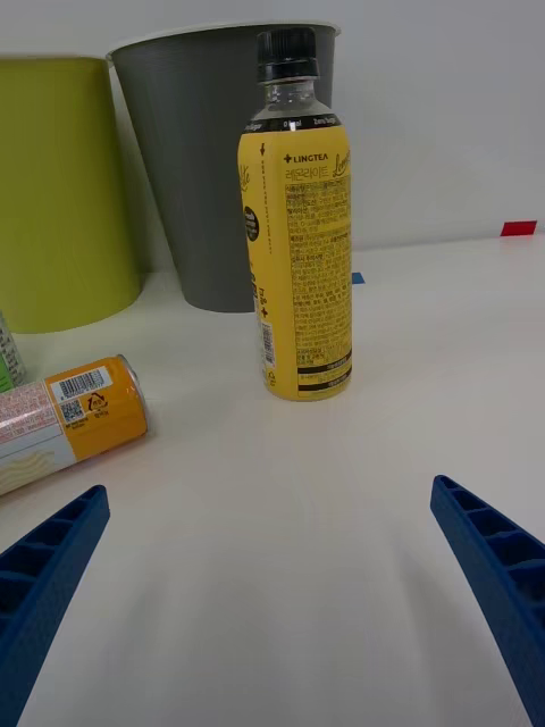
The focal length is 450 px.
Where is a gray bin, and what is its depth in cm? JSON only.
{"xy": [204, 158], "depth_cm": 36.0}
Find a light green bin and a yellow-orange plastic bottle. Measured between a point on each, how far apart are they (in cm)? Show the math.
Light green bin: pixel (63, 192), depth ≈ 38.8 cm
Yellow-orange plastic bottle: pixel (299, 216), depth ≈ 23.4 cm
Offset in the image plane ≈ 21.1 cm
Depth offset = 38.8 − 23.4 = 15.4 cm
Straight-line distance = √(offset in the image plane² + depth offset²) = √(21.1² + 15.4²) = 26.1 cm
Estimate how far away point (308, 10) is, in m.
0.45
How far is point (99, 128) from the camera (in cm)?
39.6
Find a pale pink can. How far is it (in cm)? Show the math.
Position in the image: (69, 419)
Edges: (44, 380), (79, 462)
Span in the image = √((79 − 44)² + (462 − 380)²) = 89 px
True span ≈ 5.0 cm
Distance = focal length × true span / span in the image = 450 × 5.0 / 89 = 25.3 cm
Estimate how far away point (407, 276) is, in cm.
48.6
